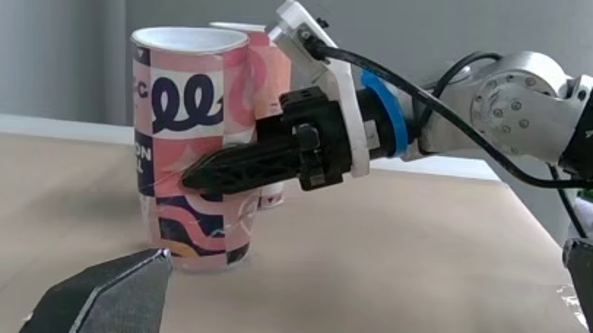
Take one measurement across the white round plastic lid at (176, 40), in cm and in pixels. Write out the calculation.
Physical size ≈ 6.7 cm
Opposite edges: (132, 40), (247, 40)
Apparent size = 247 − 132 = 115 px
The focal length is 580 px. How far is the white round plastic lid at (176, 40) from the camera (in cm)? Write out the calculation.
Distance from the camera = focal length × physical size ÷ apparent size = 580 × 6.7 ÷ 115 = 33.8 cm
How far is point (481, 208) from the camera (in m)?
0.55
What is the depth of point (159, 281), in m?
0.10
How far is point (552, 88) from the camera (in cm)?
34.9
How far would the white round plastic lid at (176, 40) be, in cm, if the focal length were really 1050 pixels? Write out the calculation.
Distance from the camera = focal length × physical size ÷ apparent size = 1050 × 6.7 ÷ 115 = 61.2 cm
